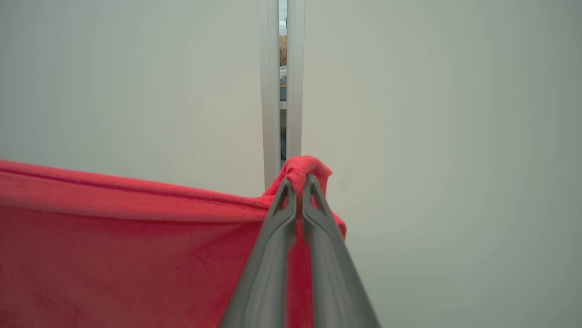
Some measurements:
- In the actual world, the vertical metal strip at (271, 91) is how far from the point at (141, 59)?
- 28.3 cm.
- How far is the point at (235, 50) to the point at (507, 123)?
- 58.3 cm.
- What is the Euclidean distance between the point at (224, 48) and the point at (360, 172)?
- 39.0 cm.
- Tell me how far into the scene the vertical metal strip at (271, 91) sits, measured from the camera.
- 48.6 cm.
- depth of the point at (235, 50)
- 45.1 cm.
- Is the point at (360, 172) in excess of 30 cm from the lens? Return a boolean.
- True
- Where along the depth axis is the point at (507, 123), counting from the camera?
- 45.1 cm.
